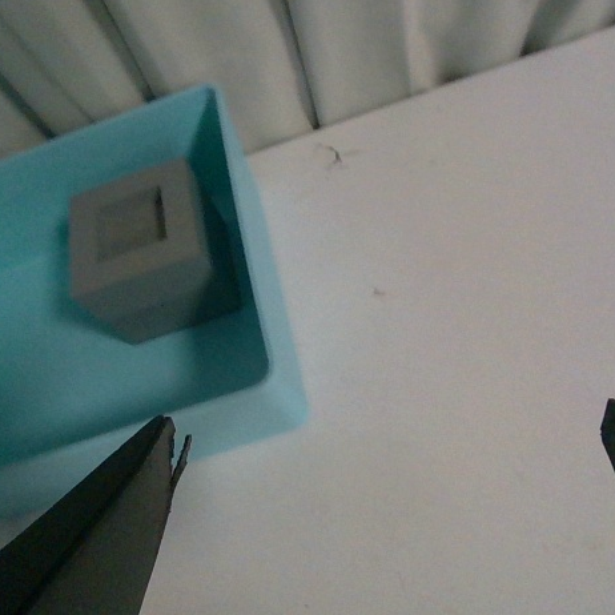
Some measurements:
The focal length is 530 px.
[request] if the hand moves 0.2 m straight ahead, does it still fall short of the blue box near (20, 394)
True or false?
[reply] True.
[request] Is the blue box left or right of the robot hand?
[reply] Left.
